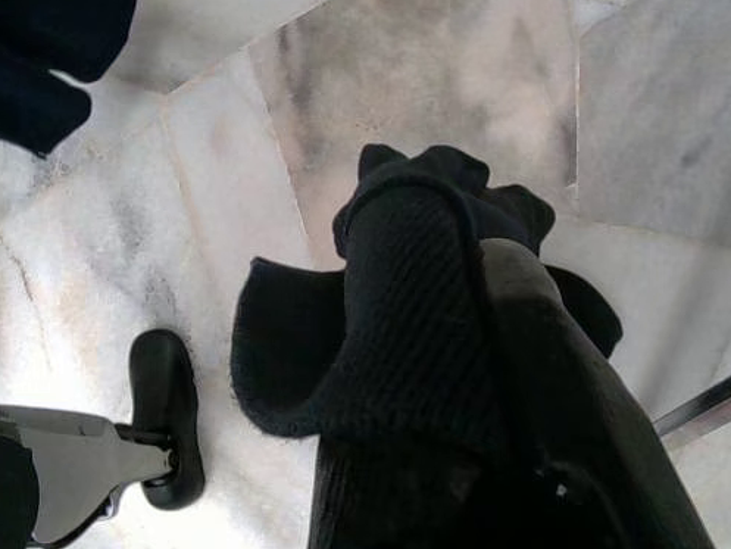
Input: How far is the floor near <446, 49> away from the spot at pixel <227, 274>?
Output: About 33.7cm
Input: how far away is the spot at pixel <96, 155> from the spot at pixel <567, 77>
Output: About 52.2cm
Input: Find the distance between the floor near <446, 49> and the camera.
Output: About 62.7cm
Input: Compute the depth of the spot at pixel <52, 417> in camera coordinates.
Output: About 41.9cm
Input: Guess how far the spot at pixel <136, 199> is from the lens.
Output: About 66.2cm
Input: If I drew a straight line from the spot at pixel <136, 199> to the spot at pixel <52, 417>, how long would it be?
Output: About 30.8cm
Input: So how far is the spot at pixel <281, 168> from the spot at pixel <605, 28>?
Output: About 36.7cm
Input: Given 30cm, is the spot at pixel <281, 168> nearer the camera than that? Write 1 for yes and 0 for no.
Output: 0
